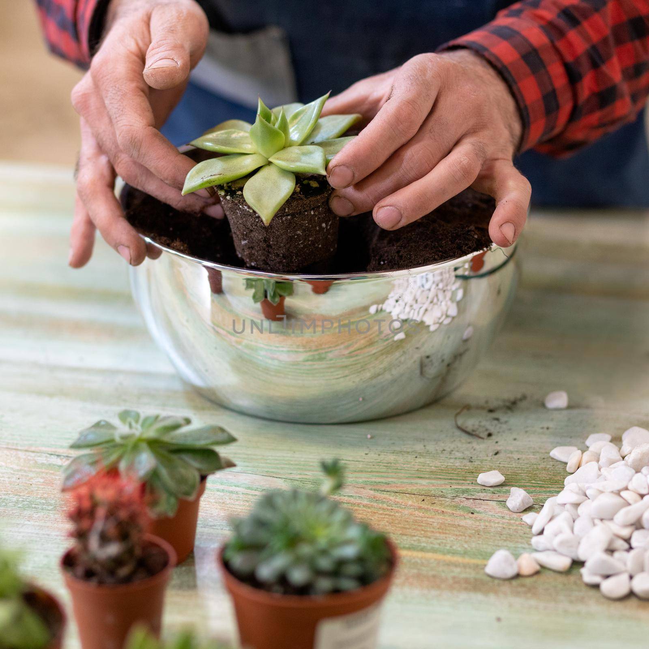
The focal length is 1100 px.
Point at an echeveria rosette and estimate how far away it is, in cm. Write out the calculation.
Pixel: (271, 152)
Opposite edges: (185, 183), (360, 117)
Apparent size = sqrt((360 - 185)^2 + (183 - 117)^2) = 187 px
Actual size ≈ 11.0 cm
Depth = focal length * actual size / apparent size = 1100 * 11.0 / 187 = 64.7 cm
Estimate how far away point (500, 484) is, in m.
0.670
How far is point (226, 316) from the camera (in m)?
0.681
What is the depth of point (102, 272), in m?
0.945
